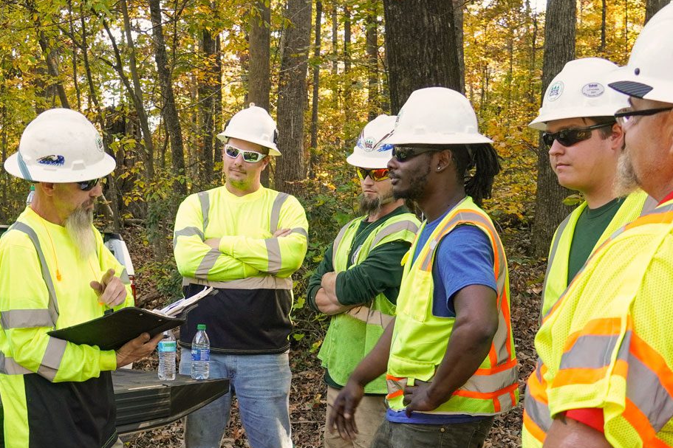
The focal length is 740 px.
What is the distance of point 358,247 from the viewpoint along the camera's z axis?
4.51 m

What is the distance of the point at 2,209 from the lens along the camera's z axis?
56.7 ft

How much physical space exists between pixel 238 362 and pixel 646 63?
3.83m

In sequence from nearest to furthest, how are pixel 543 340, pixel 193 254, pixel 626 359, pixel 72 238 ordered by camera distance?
pixel 626 359
pixel 543 340
pixel 72 238
pixel 193 254

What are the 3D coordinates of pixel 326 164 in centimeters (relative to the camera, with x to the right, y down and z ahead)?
(-20, -124, 1549)

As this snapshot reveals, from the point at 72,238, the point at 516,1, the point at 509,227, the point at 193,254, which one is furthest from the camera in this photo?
the point at 516,1

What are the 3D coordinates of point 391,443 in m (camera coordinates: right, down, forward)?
(0.23, 0.94, 3.17)

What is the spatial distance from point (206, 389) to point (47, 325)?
5.61 feet

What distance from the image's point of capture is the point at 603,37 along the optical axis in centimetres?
2210

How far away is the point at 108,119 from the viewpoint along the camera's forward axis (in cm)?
1294

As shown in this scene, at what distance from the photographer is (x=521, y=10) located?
2538cm

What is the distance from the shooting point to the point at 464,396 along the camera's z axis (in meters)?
3.02

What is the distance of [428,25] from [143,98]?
313 inches

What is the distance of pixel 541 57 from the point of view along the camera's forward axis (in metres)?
23.5

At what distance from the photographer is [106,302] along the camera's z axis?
3.59 m

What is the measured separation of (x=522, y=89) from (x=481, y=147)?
1867 cm

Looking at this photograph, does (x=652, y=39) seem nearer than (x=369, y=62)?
Yes

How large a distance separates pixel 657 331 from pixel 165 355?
4.27 meters

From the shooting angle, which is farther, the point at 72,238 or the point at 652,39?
the point at 72,238

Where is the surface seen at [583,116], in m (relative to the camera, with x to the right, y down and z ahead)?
(1.09, -0.48, 3.31)

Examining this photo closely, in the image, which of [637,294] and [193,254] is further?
[193,254]

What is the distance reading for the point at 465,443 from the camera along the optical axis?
306 centimetres

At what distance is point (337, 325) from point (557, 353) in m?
2.97
